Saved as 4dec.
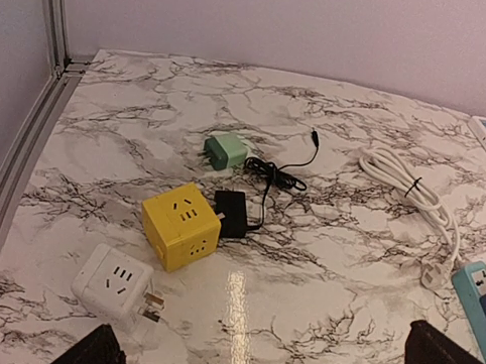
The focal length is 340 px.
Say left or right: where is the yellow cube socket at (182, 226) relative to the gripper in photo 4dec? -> Left
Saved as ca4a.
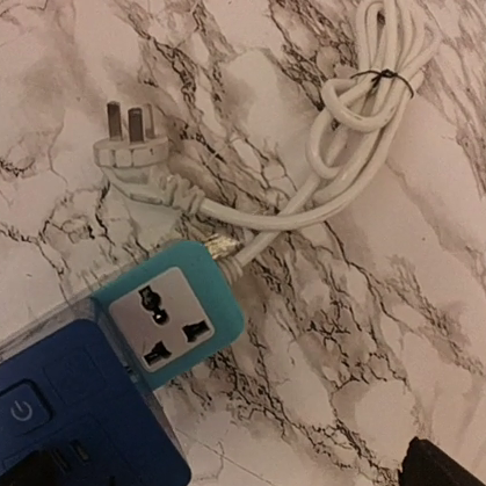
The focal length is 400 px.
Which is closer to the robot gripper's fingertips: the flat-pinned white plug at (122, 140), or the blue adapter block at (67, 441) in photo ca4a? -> The blue adapter block
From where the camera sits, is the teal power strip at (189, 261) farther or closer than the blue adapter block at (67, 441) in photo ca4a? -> Farther
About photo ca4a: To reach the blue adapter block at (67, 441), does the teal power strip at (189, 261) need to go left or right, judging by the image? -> Left
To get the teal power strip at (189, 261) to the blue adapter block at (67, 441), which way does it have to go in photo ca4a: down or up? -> Down
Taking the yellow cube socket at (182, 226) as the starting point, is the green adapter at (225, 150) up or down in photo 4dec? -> Up
